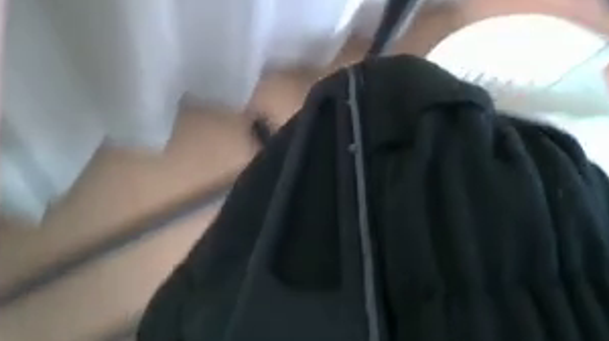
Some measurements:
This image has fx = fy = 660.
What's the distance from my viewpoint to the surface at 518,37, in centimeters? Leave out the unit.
126
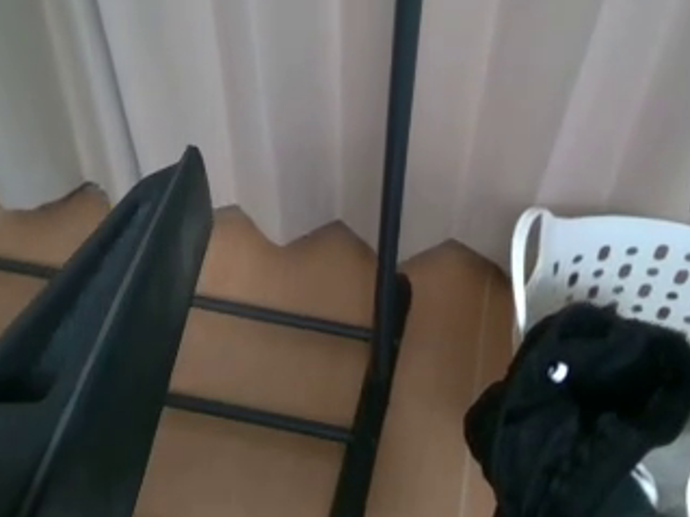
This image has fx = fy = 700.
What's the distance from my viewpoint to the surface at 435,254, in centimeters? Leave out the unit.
120
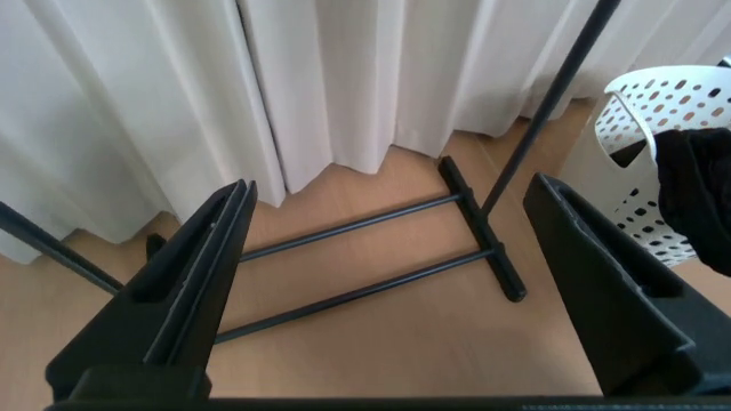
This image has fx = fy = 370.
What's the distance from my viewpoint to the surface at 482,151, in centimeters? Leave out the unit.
109
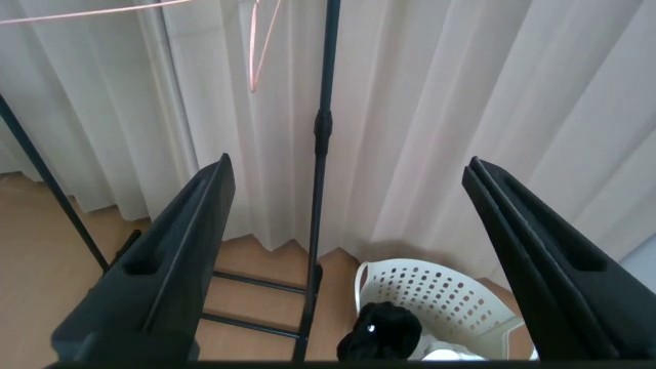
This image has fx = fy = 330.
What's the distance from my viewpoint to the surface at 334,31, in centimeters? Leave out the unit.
50
